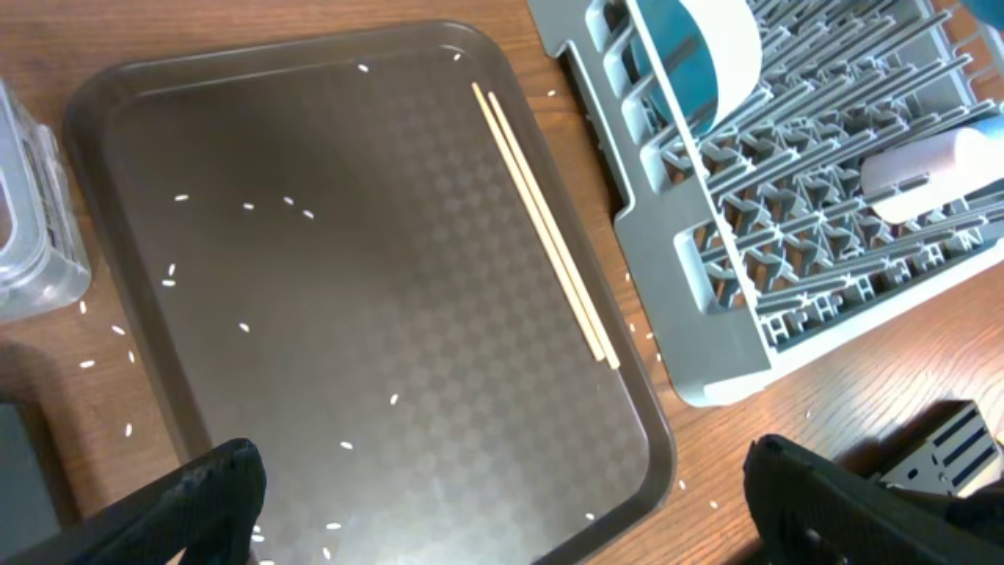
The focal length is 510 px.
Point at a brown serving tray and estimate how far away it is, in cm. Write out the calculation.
Location: (361, 269)
Endpoints: (158, 386), (580, 225)
Size in the image = sqrt((580 - 158)^2 + (386 - 225)^2) = 452 px
Physical size: about 30.2 cm
Depth = focal length * physical size / size in the image = 510 * 30.2 / 452 = 34.1 cm
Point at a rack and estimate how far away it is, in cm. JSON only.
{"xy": [708, 353], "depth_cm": 36.9}
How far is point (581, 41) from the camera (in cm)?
40.4
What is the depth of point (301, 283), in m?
0.330
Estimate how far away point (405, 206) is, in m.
0.367
